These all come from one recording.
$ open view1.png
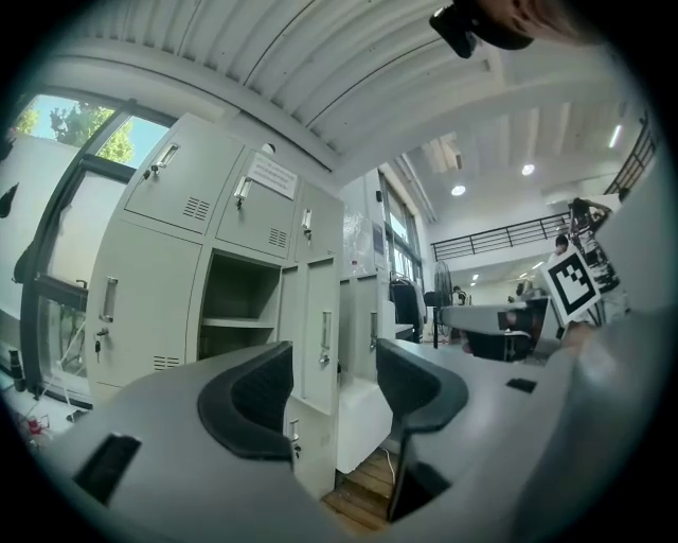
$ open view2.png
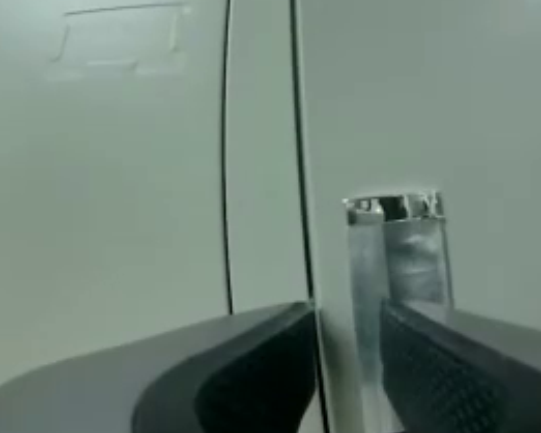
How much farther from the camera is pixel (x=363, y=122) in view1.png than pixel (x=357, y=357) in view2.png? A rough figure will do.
1.1 m.
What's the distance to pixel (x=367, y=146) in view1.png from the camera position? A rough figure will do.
1.3 m.
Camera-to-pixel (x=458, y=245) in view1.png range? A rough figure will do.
5.3 m.
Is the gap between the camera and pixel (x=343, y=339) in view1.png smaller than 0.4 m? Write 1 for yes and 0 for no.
0
